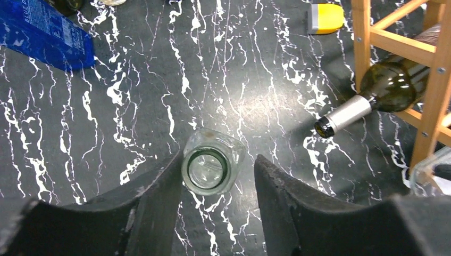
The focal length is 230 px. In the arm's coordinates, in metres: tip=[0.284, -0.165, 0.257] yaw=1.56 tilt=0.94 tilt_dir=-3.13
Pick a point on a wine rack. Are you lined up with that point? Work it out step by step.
Wine rack: pixel (431, 122)
Spot straight below the gripper: (224, 149)
Offset right in the picture ~ 0.255 m
Offset up in the picture ~ 0.036 m
Picture right, in the arm's axes = (cos(yaw), sin(yaw)) = (cos(1.56), sin(1.56)) = (0.011, 1.000)
Picture up, in the arm's axes = (-sin(yaw), cos(yaw)) = (-1.000, 0.011)
Move = offset right * picture right + offset up * picture up = 0.255 * (0.011, 1.000) + 0.036 * (-1.000, 0.011) = (-0.033, 0.255) m
Target = tip + move = (0.284, -0.165) + (-0.033, 0.255) = (0.251, 0.090) m
Length of the move = sqrt((-0.033)**2 + 0.255**2) = 0.257 m
Lined up (within 0.02 m)? 0.257 >= 0.02, so no
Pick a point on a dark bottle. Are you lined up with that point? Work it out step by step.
Dark bottle: pixel (393, 82)
Spot straight below the gripper: (224, 149)
Offset right in the picture ~ 0.215 m
Offset up in the picture ~ 0.086 m
Picture right, in the arm's axes = (cos(yaw), sin(yaw)) = (cos(1.56), sin(1.56)) = (0.011, 1.000)
Picture up, in the arm's axes = (-sin(yaw), cos(yaw)) = (-1.000, 0.011)
Move = offset right * picture right + offset up * picture up = 0.215 * (0.011, 1.000) + 0.086 * (-1.000, 0.011) = (-0.084, 0.216) m
Target = tip + move = (0.284, -0.165) + (-0.084, 0.216) = (0.200, 0.051) m
Length of the move = sqrt((-0.084)**2 + 0.216**2) = 0.232 m
Lined up (within 0.02 m)? 0.232 >= 0.02, so no
